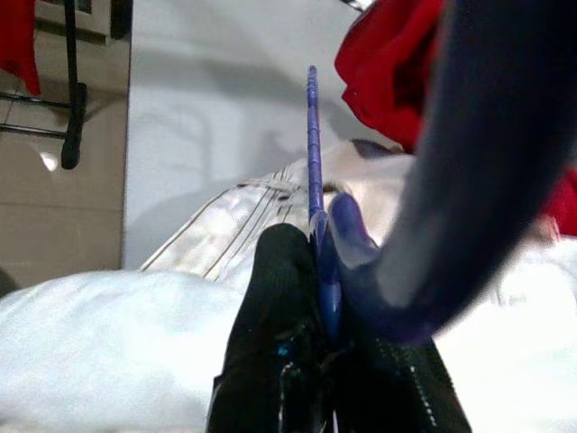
- I want to know how far the surface at <133, 219> is from the camera. (in inches) Roughly is fine. Just the number.
= 10
- How far apart are the surface at <238, 151> and the surface at <81, 371> in real space, point to point, in inches? Roughly is fine. Just the number.
= 9
- Say which is more distant from the camera: the surface at <81, 371> or the surface at <315, 319>.
= surface at <81, 371>
- What is the depth value of the surface at <153, 155>, in inches? Roughly is fine. Just the number.
= 12
- What distance is there between the surface at <490, 193> and the surface at <153, 155>, in inches? Roughly is fine. Just the number.
= 11
- Camera-to-surface at <238, 151> range, in inches? Roughly is fine. Just the number.
= 13
- Could you work out the distance between the surface at <482, 170> and the surface at <133, 219>, in inches? Roughly is fine. Just the number.
= 9
